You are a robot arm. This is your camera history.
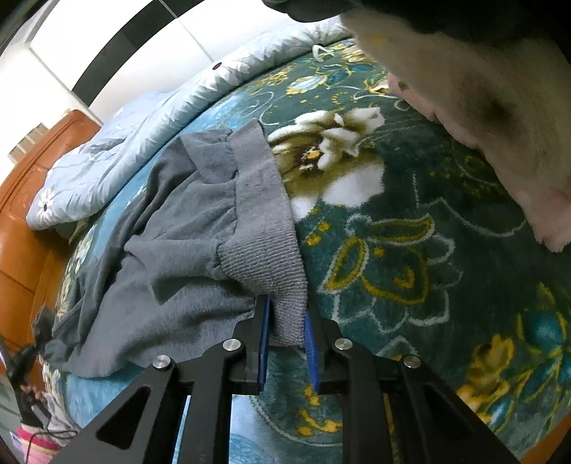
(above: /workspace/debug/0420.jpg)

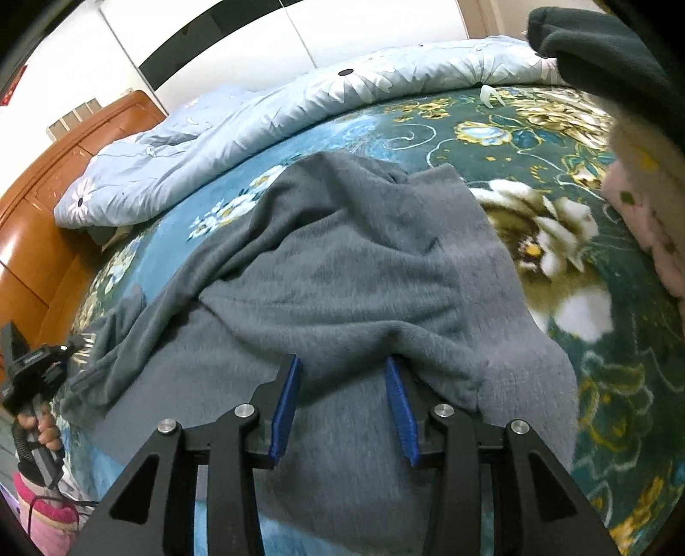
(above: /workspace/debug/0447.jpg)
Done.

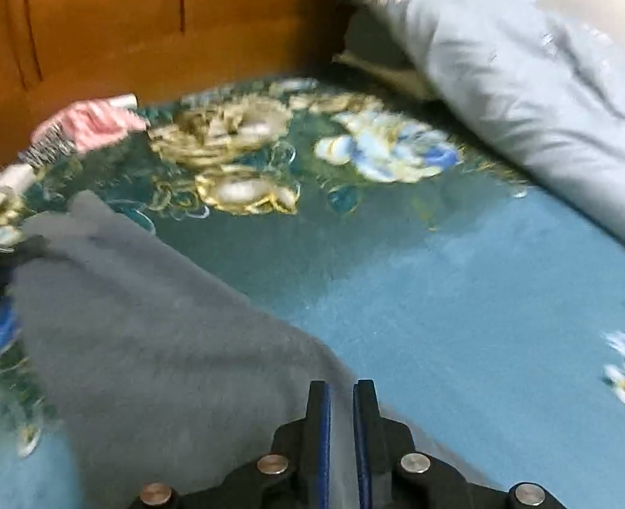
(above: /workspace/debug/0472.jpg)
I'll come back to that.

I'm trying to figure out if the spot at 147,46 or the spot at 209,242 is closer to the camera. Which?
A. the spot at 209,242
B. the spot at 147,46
A
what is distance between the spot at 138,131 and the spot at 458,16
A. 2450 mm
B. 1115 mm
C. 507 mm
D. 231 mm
C
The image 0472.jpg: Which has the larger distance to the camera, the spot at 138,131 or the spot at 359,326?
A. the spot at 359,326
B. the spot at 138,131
B
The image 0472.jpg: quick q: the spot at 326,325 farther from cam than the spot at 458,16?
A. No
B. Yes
A
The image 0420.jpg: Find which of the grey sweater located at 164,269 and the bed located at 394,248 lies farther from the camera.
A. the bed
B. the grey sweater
B
